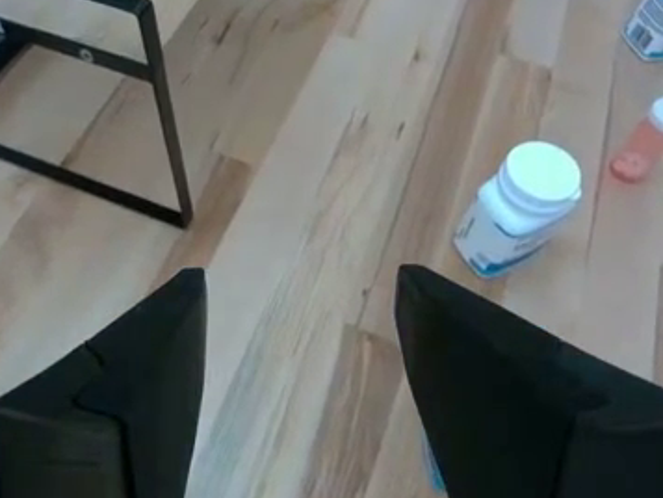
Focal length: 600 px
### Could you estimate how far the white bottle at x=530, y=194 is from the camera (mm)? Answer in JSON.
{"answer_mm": 311}

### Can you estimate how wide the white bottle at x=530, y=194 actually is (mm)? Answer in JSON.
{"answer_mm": 45}

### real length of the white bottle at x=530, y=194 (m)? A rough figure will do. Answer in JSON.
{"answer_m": 0.09}

